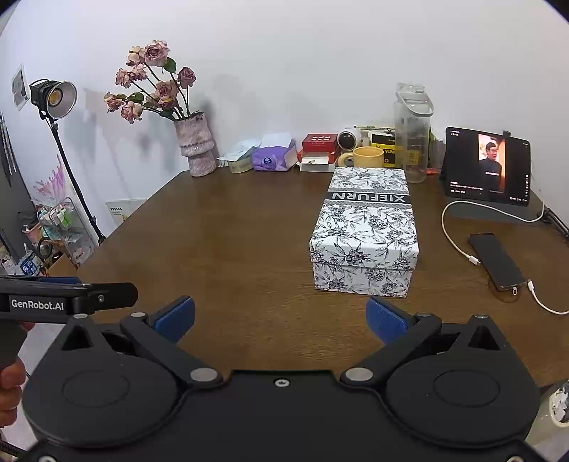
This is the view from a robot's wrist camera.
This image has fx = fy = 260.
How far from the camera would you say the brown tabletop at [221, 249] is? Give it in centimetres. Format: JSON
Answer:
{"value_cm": 54.3}
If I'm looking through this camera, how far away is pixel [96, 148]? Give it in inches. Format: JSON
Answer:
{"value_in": 45.0}
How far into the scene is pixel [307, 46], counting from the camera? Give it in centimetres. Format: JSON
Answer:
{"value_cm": 65.2}
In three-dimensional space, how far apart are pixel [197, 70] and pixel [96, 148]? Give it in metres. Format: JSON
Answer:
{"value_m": 0.858}
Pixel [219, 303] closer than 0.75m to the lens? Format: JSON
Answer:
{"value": true}
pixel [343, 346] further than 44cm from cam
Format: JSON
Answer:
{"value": false}
